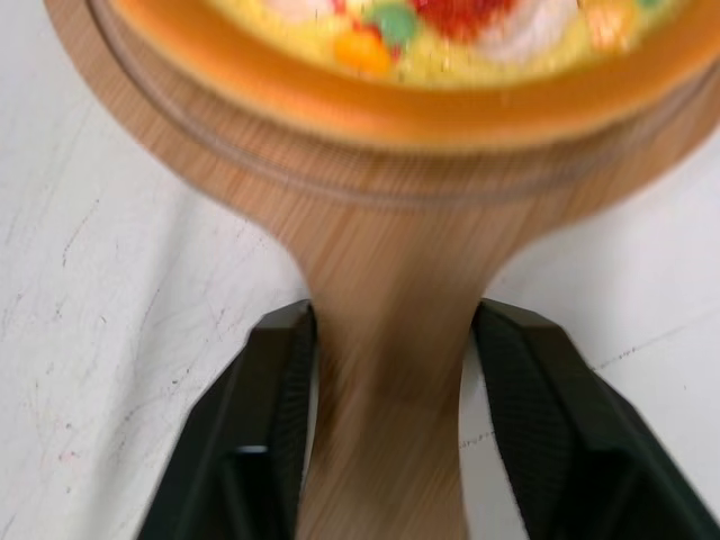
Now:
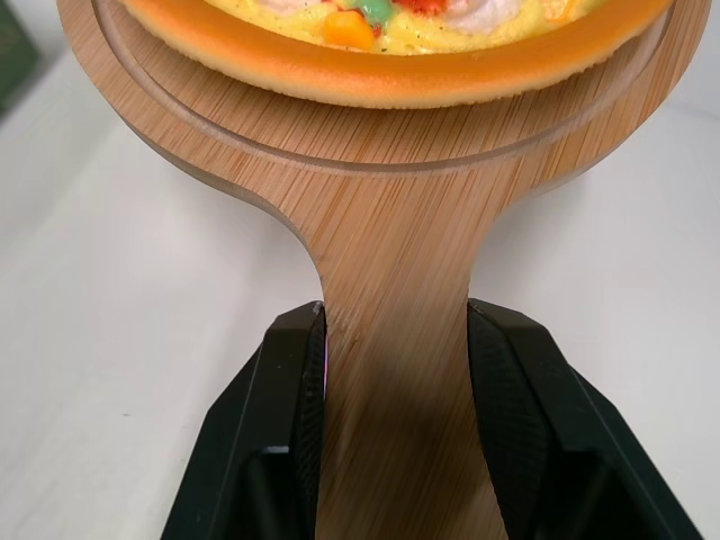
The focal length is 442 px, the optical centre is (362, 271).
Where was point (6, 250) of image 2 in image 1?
out of view
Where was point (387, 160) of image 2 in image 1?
moved
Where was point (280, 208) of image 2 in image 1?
moved
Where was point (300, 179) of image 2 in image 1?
moved
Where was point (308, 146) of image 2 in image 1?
moved
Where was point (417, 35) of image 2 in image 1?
moved
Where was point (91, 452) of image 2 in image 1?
[126, 166]
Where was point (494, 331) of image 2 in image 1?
on the gripper
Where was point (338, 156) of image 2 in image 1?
moved
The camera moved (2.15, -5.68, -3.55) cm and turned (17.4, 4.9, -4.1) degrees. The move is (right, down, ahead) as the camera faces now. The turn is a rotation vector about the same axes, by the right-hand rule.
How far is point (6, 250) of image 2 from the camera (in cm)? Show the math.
Match in image 1: out of view, so can't triangulate
Estimated depth ≈ 16.5 cm
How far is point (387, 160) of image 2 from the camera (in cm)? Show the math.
Match in image 1: it moved, so can't triangulate
Estimated depth ≈ 10.1 cm
